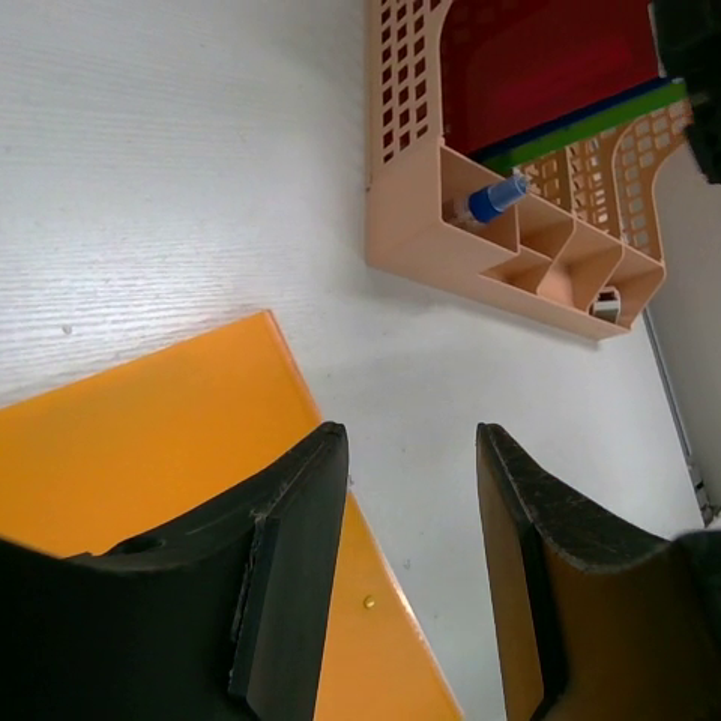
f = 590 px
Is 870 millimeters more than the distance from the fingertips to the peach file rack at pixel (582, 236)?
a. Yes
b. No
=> a.
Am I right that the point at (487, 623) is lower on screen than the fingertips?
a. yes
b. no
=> a.
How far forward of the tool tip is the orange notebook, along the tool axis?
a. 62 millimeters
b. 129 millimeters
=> a.
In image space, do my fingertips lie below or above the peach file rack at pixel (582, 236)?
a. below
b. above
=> a.
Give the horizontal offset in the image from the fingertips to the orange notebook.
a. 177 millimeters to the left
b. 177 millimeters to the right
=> a.
